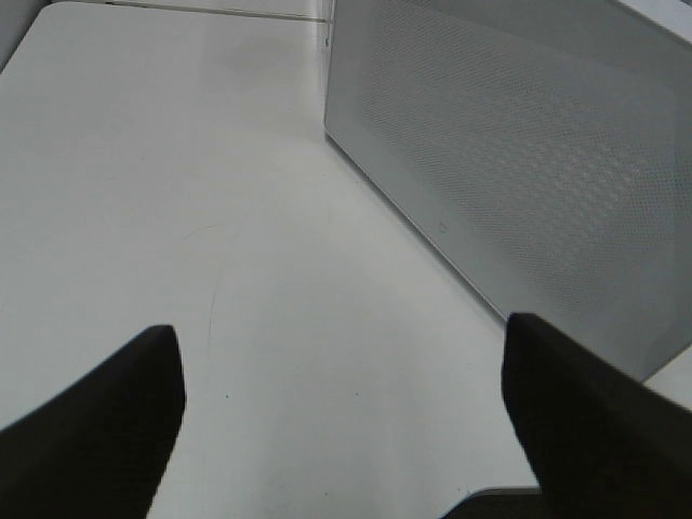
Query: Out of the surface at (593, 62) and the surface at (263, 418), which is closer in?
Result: The surface at (593, 62), by the look of it.
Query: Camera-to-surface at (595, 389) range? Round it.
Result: Depth: 9cm.
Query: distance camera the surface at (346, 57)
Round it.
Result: Roughly 45cm from the viewpoint.
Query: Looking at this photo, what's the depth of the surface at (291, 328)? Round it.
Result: Depth: 40cm.
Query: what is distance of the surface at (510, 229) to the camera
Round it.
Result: That's 36cm.
